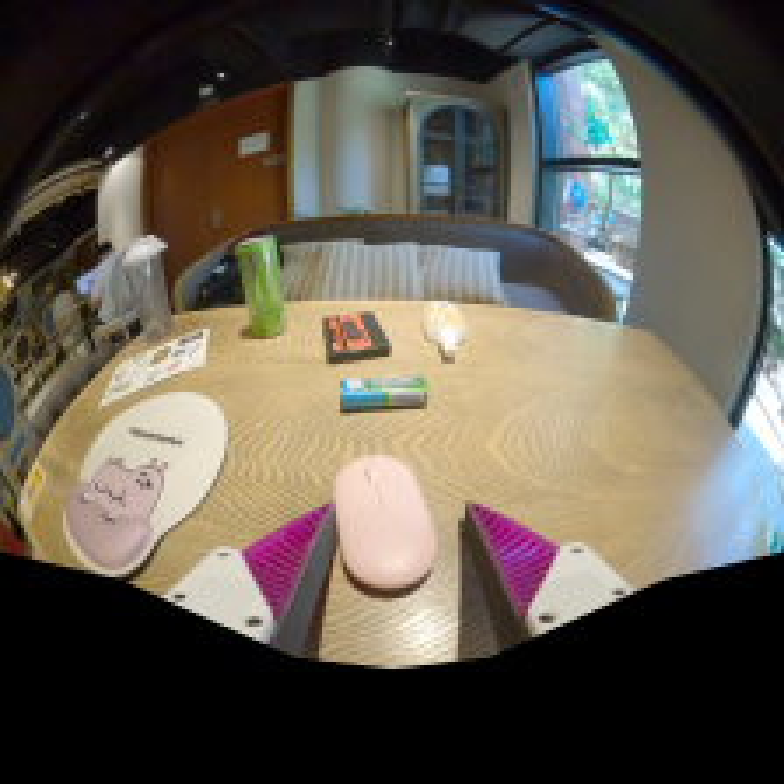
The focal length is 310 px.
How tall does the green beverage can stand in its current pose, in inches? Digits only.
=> 5.5
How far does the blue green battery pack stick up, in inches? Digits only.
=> 0.9
